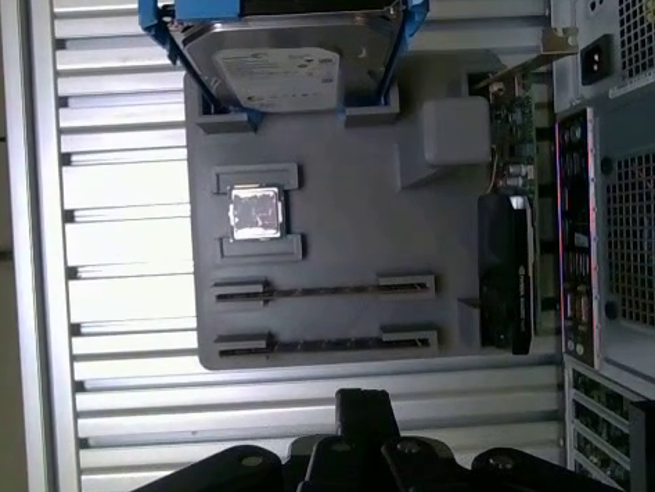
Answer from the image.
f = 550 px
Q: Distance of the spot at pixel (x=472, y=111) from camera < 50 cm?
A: yes
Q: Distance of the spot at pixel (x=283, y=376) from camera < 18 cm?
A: no
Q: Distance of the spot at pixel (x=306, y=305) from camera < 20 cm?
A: no
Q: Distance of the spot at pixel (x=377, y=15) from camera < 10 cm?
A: no
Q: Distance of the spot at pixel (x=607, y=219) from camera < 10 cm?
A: no
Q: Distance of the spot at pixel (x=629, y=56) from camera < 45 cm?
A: yes
